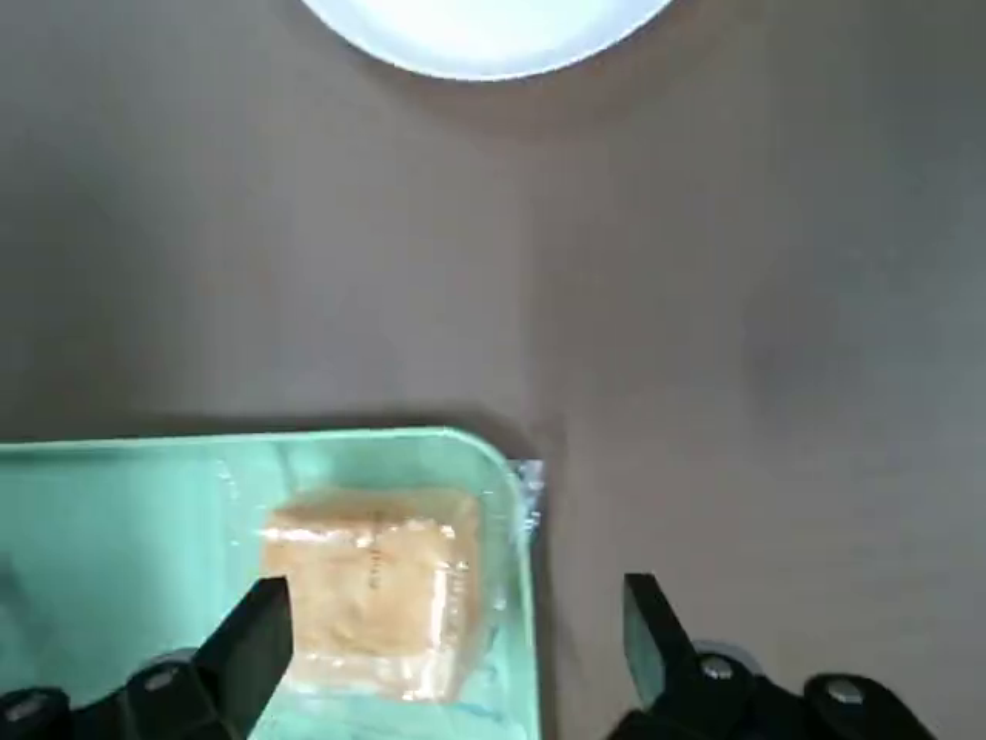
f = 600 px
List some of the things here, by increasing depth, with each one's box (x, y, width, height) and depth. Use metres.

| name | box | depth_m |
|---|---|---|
| packaged bread | [262, 490, 219, 211] | 0.213 |
| white plate | [304, 0, 368, 80] | 0.221 |
| green plastic tray | [0, 429, 539, 311] | 0.277 |

